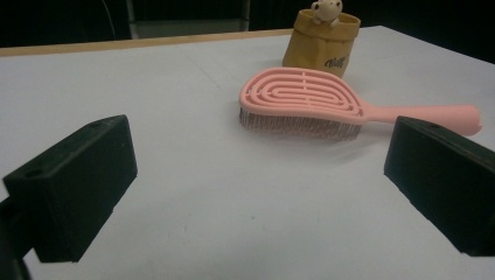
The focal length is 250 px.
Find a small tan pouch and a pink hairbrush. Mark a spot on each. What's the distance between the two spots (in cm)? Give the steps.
Small tan pouch: at (321, 44), depth ≈ 28.8 cm
Pink hairbrush: at (309, 102), depth ≈ 22.1 cm
Offset across the image ≈ 8.1 cm
Depth offset = 28.8 − 22.1 = 6.7 cm
Straight-line distance = √(offset across the image² + depth offset²) = √(8.1² + 6.7²) = 10.5 cm
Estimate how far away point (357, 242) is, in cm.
15.5
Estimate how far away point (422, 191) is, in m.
0.070
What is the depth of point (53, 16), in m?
1.323
